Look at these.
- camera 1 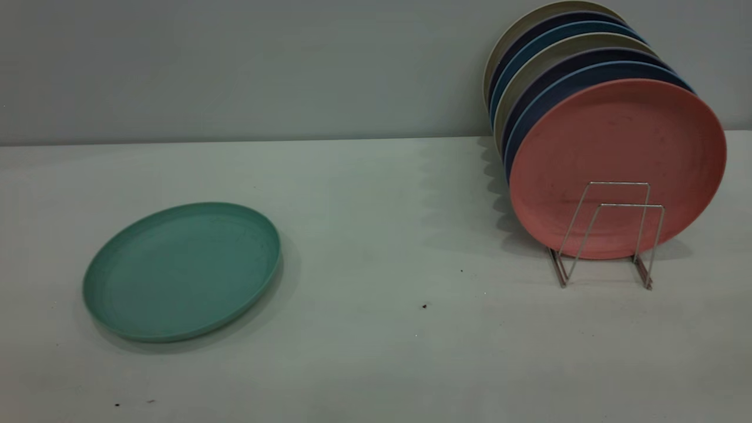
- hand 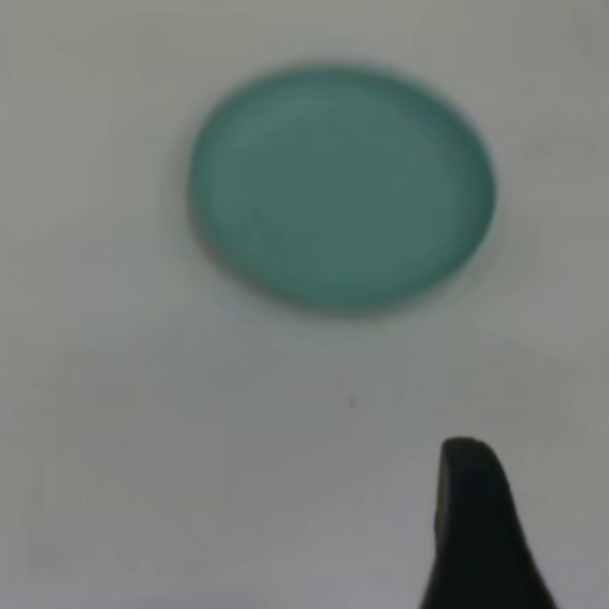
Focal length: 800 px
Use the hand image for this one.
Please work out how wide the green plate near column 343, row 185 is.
About 19.5 centimeters.
